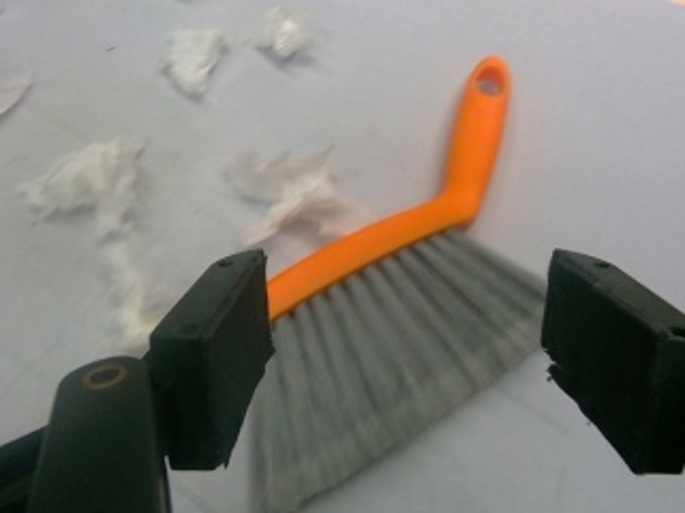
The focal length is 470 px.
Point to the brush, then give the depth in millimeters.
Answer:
(373, 244), 188 millimeters

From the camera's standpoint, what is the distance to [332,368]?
171 millimetres

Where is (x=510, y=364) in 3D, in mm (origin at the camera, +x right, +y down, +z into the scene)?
(65, 42, 177)

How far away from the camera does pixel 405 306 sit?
18.0cm

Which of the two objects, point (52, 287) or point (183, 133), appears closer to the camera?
point (52, 287)

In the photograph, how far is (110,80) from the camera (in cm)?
25.5

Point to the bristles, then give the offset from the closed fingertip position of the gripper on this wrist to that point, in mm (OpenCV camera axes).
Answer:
[394, 343], offset (5, 26, 62)

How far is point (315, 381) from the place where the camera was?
17.0cm

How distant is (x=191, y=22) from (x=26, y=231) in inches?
6.03

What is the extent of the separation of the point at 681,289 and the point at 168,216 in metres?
0.236

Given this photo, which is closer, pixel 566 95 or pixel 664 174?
pixel 664 174

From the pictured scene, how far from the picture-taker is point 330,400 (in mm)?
166

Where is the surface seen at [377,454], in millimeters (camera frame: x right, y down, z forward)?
(12, 68, 159)

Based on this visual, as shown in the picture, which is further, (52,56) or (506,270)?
(52,56)

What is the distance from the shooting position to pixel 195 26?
277mm

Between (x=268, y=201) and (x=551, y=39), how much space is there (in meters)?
0.204

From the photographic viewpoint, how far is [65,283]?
0.654 feet

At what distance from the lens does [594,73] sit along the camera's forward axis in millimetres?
265

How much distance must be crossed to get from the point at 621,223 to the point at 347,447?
0.168 meters
